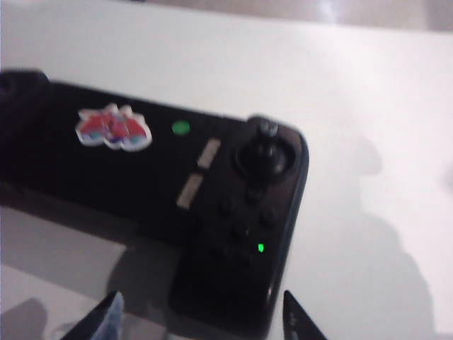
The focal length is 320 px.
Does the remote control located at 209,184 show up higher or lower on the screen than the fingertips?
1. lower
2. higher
2
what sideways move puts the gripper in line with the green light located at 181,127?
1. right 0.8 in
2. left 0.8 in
2
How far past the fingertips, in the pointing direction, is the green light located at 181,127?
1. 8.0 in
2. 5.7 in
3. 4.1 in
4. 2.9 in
3
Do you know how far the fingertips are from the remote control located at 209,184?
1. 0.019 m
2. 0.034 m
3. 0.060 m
3
